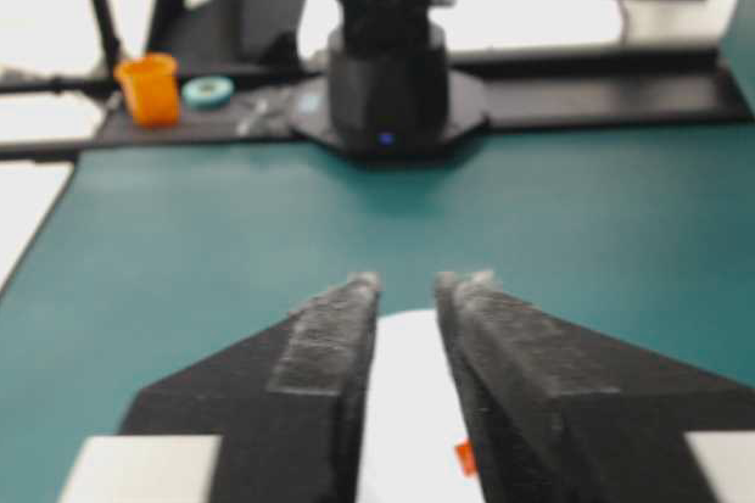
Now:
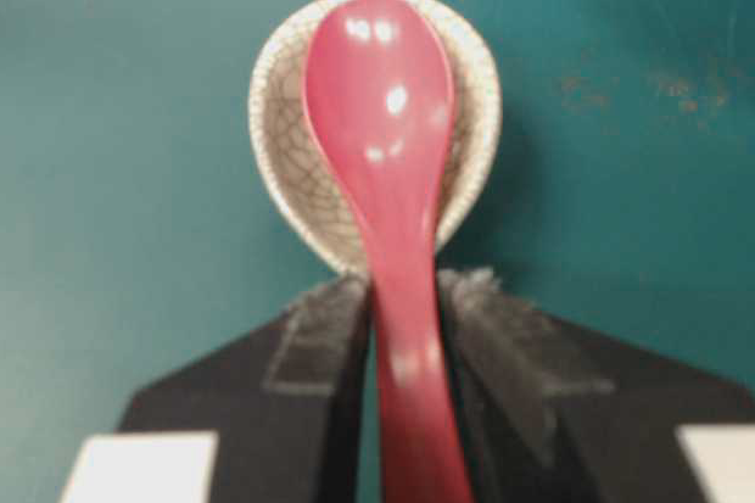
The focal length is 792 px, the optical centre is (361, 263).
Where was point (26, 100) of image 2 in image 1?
out of view
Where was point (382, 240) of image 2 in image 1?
out of view
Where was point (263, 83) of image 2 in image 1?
out of view
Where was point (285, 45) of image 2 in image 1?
out of view
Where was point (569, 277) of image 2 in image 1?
out of view
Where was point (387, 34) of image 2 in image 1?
out of view
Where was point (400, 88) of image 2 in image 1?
out of view
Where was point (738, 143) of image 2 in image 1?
out of view
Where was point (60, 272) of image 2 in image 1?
out of view
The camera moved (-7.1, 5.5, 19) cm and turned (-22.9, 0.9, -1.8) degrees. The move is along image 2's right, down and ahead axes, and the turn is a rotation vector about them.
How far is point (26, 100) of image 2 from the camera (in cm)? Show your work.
Same point in image 1: out of view, so can't triangulate
Depth ≈ 24.3 cm
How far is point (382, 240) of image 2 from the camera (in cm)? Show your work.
Same point in image 1: out of view, so can't triangulate
Depth ≈ 18.0 cm
